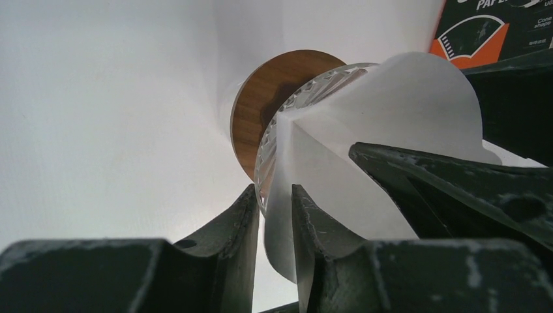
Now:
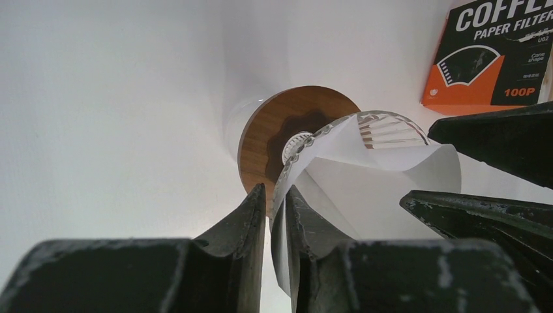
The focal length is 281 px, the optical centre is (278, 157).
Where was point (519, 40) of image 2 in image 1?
[524, 5]
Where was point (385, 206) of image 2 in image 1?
hidden
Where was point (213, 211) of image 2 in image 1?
[210, 193]
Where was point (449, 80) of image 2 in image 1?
[451, 54]
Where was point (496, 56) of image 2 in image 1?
[500, 25]
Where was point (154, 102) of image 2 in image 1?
[145, 81]
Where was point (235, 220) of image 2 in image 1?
on the gripper
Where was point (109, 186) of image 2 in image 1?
[103, 168]
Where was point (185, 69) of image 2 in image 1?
[176, 45]
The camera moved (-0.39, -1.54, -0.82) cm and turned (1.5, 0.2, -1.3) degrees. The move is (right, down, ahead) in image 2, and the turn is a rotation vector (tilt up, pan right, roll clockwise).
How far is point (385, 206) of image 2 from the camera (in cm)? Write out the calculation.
In image 1: hidden, so can't triangulate
Depth by eye ~ 16.6 cm
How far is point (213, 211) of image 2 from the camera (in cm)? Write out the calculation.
In image 1: (210, 193)
Lens distortion: small
With the camera's turn undone = (210, 193) rotated by (-1.5, -0.2, 1.3) degrees = (208, 199)
Disparity in y = 199 - 211 = -12 px
Pixels from centre = 199 - 157 = 42 px
Depth = (focal length * move down - pixels from centre * move ahead) / disparity = (281 * (-1.54) - 42 * (-0.82)) / (-12) = (-432.74 - (-34.44)) / (-12) = -398.3 / (-12) = 33.2 cm
